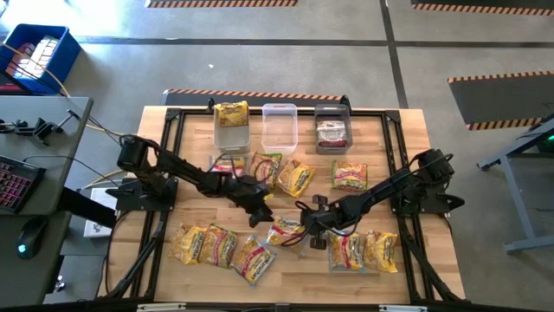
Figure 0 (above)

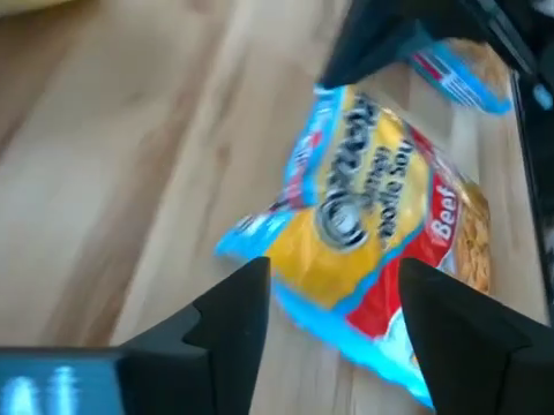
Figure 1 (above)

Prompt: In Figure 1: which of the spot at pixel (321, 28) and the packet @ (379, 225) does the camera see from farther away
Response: The spot at pixel (321, 28).

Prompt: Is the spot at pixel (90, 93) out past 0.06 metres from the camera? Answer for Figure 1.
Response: Yes.

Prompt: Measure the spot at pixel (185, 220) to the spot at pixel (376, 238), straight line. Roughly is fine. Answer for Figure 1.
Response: 0.07 metres.

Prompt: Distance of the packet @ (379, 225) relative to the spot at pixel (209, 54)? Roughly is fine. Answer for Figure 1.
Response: 0.10 metres.

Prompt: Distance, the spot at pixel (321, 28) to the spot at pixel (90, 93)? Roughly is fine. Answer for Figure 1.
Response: 0.14 metres.

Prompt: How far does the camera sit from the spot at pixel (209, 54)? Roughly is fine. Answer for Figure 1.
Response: 0.16 metres.

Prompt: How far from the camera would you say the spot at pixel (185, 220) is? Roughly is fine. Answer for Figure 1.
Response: 0.13 metres.

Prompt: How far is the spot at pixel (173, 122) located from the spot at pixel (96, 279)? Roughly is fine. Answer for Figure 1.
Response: 0.06 metres.

